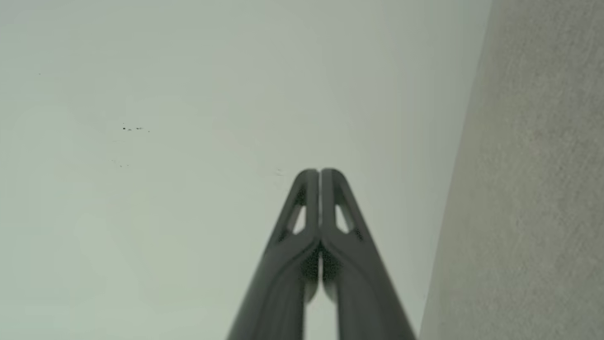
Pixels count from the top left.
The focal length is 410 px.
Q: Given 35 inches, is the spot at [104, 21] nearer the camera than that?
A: yes
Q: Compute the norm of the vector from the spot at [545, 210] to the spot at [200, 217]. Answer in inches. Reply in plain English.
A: approx 25.2 inches
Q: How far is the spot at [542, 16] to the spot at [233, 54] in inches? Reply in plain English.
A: The distance is about 17.6 inches.
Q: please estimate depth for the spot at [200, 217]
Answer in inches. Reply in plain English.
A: 30.4 inches or so.
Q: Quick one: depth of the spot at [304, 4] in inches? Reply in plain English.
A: The camera is 21.8 inches from the spot at [304, 4].
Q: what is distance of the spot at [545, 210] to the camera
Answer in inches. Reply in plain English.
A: Somewhere near 9.1 inches.
